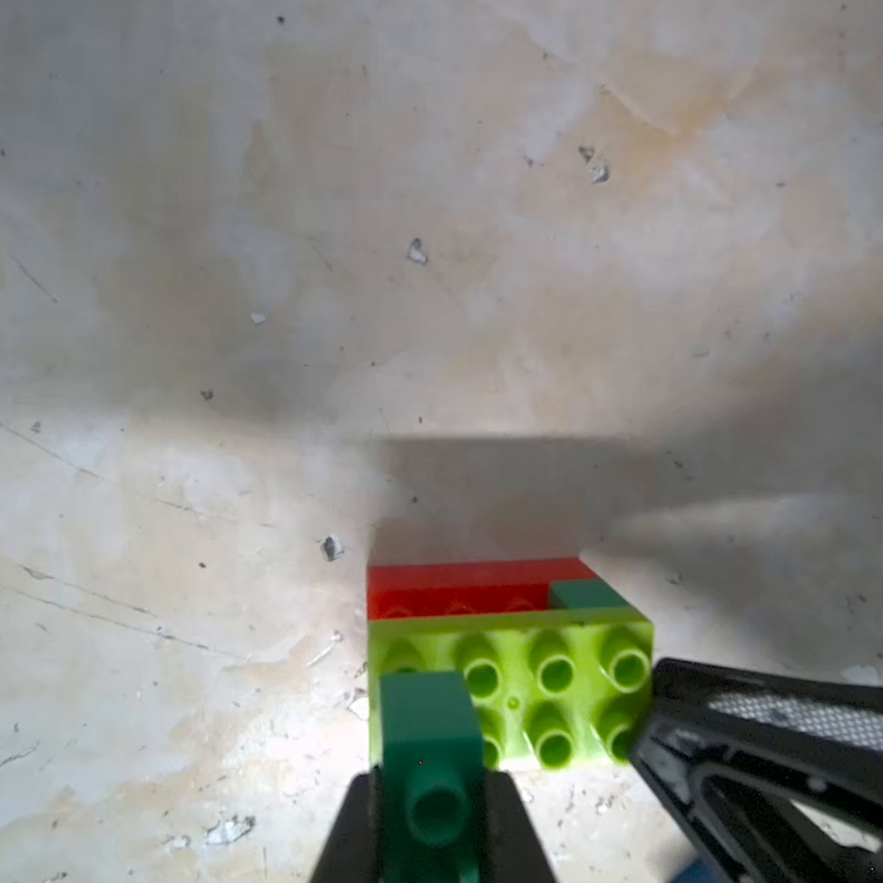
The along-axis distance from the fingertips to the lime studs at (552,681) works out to 3.5 cm.
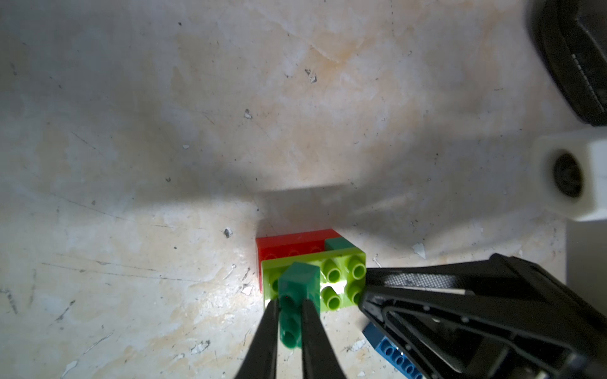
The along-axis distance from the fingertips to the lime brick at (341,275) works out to 2.8 cm.
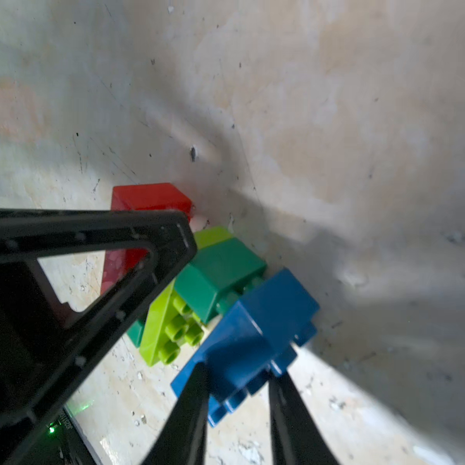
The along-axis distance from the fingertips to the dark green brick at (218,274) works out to 1.5 cm.
